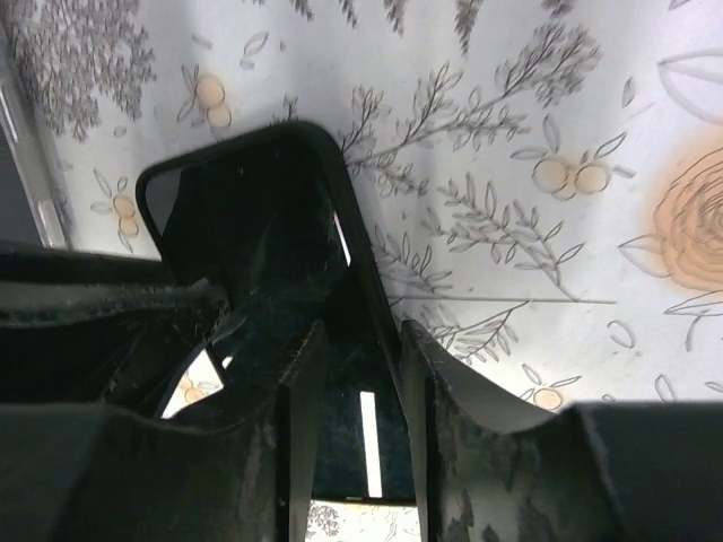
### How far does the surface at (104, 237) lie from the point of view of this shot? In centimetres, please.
17.7 centimetres

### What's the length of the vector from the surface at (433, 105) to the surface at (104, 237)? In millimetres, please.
140 millimetres

